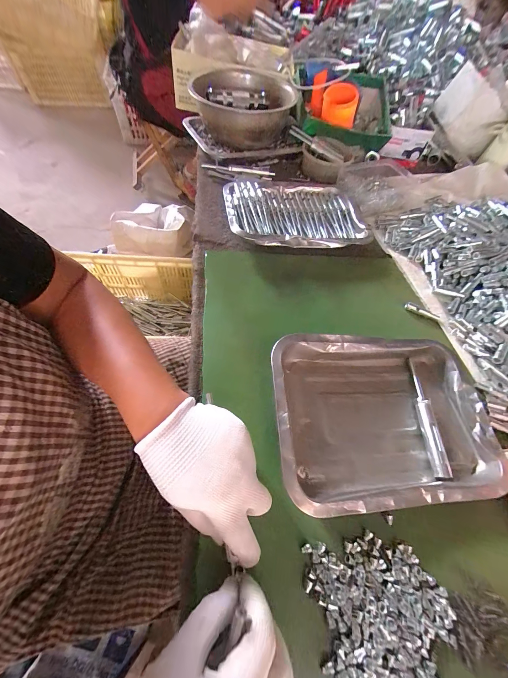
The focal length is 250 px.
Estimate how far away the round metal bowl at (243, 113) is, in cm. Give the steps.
Opposite edges: (188, 92), (297, 92)
Actual size ≈ 24.7 cm
Size in pixels = 297 − 188 = 109 px
Depth = focal length × actual size ÷ size in pixels = 250 × 24.7 ÷ 109 = 56.7 cm
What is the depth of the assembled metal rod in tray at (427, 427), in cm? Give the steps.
Opposite edges: (409, 358), (446, 480)
Actual size ≈ 15.7 cm
Size in pixels = √((446 − 409)² + (480 − 358)²) = 127 px
Depth = focal length × actual size ÷ size in pixels = 250 × 15.7 ÷ 127 = 30.9 cm
